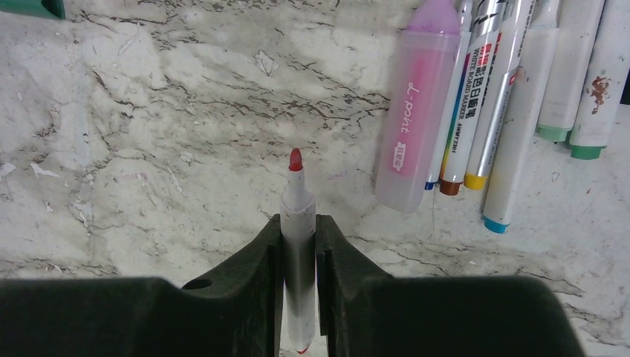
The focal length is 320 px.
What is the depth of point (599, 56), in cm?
12.3
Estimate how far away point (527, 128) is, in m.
0.14
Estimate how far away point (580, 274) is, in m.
0.17
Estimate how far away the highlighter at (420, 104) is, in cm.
13.2
